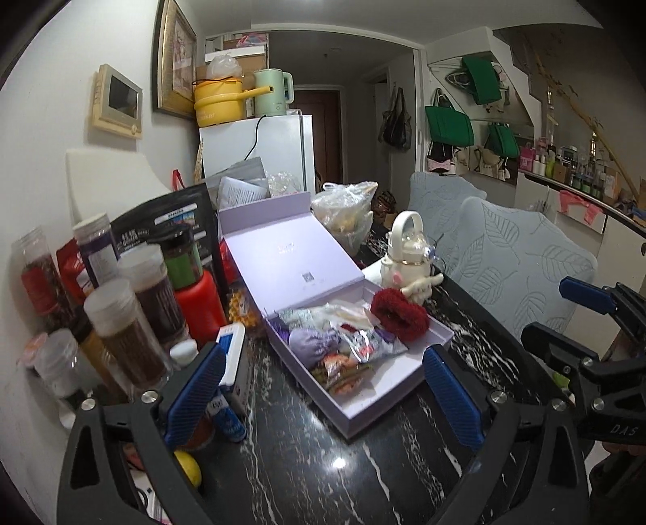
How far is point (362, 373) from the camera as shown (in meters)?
0.320

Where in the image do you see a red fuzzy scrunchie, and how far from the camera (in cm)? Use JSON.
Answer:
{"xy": [400, 315], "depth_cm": 37.6}

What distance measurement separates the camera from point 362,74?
2.465m

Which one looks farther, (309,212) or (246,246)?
(309,212)

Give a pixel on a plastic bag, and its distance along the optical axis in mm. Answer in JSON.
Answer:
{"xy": [347, 210], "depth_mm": 598}

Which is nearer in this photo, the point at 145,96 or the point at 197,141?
the point at 145,96

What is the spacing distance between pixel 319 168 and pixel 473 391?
412.7 centimetres

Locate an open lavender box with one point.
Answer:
(355, 408)

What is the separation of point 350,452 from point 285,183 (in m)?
0.797

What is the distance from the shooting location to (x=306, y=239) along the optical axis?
1.749ft

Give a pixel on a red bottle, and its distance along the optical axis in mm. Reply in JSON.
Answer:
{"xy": [200, 303], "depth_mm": 320}

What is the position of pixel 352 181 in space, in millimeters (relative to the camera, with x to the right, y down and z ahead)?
(482, -1458, 3722)

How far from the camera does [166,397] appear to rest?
0.215 feet

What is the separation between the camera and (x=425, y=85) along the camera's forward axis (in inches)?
58.57

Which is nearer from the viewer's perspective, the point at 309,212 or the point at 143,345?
the point at 143,345

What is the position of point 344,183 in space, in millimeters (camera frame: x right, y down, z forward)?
(381, -1509, 3958)

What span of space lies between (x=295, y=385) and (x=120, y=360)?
25.2 centimetres

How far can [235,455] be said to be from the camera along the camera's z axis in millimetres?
243

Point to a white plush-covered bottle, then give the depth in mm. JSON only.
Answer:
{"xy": [408, 259], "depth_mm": 415}

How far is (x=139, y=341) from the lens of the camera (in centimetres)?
18.5

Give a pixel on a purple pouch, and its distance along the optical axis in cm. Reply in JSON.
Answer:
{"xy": [313, 343], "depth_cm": 34.0}

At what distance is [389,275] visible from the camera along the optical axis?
442 mm

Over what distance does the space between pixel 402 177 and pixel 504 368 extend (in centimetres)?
225.9
